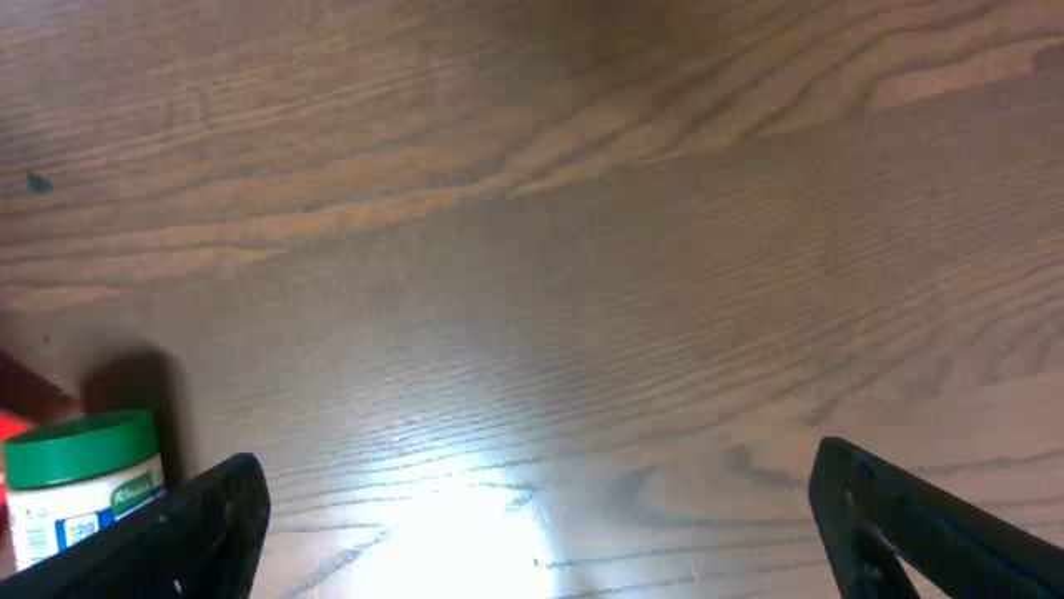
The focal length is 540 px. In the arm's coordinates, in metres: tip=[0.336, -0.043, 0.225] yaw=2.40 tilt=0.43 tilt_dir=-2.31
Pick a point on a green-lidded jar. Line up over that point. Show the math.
Green-lidded jar: at (83, 465)
Spot straight below the gripper: (529, 356)
Gap right in the picture ≈ -0.229 m
Gap up in the picture ≈ -0.052 m
Picture right, in the arm's axes = (cos(yaw), sin(yaw)) = (cos(2.40), sin(2.40)) = (-0.737, 0.675)
Picture up, in the arm's axes = (-sin(yaw), cos(yaw)) = (-0.675, -0.737)
Move = gap right · picture right + gap up · picture up = -0.229 · (-0.737, 0.675) + (-0.052) · (-0.675, -0.737) = (0.204, -0.116) m
Target = tip + move = (0.336, -0.043) + (0.204, -0.116) = (0.540, -0.159) m
Distance to move = √(0.204² + (-0.116)²) = 0.235 m
Lined up before moving (within 0.02 m)? 0.235 ≥ 0.02, so no
